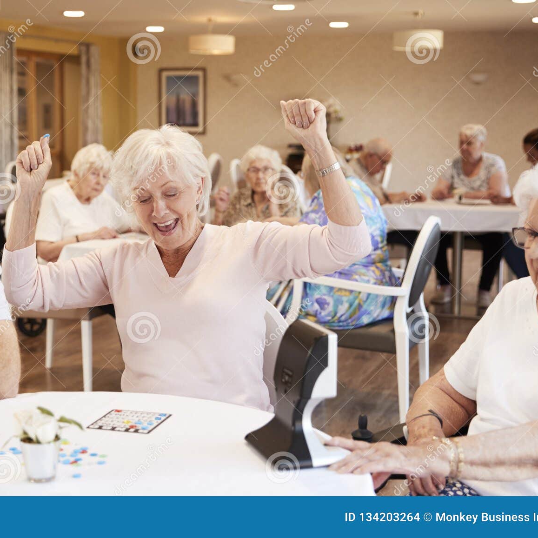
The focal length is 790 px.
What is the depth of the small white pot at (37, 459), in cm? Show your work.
Edge pixels: (40, 443), (40, 482)
True span ≈ 6.1 cm
Span in pixels = 482 - 443 = 39 px
Depth = focal length × true span / span in pixels = 790 × 6.1 / 39 = 123.6 cm
